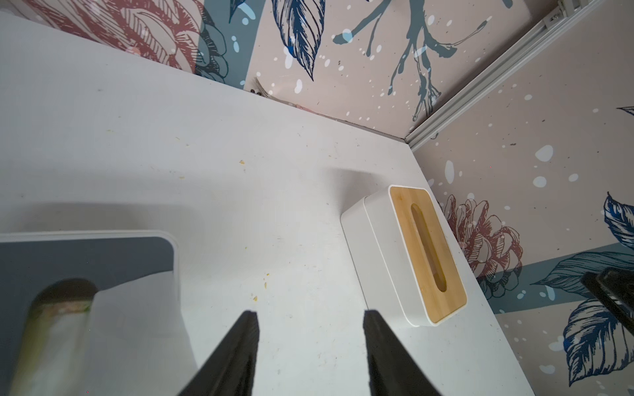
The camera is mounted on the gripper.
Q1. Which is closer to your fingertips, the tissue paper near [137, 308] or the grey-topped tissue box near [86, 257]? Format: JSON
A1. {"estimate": "tissue paper"}

